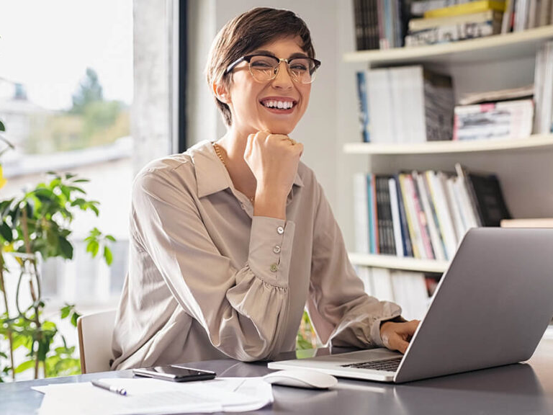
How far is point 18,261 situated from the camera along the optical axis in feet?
7.16

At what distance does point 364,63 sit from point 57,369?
162 cm

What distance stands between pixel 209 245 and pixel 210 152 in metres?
0.27

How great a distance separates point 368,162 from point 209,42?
76 cm

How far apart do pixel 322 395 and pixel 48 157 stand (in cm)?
185

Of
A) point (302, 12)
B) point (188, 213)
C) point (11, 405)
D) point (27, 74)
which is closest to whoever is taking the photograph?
point (11, 405)

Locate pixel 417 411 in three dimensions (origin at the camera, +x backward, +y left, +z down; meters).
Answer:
(-0.83, -0.15, 0.22)

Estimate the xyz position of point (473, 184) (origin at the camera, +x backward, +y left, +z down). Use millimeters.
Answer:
(-2606, -677, -81)

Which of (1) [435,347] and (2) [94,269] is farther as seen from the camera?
(2) [94,269]

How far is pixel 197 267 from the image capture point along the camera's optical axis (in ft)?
4.33

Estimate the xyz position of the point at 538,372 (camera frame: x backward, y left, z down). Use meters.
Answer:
(-1.11, -0.38, 0.24)

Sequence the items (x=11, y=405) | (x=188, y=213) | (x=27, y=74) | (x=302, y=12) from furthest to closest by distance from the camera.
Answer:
1. (x=302, y=12)
2. (x=27, y=74)
3. (x=188, y=213)
4. (x=11, y=405)

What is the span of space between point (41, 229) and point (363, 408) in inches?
59.2

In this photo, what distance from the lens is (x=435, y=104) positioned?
2.76 m

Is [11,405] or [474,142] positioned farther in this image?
[474,142]

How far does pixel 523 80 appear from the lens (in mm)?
2686

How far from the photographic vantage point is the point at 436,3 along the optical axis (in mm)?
2705

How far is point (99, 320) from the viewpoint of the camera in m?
1.53

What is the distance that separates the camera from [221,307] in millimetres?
1310

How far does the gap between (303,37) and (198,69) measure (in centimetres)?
130

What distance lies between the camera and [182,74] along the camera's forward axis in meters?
2.87

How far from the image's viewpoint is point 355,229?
294 cm

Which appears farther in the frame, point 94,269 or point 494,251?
point 94,269
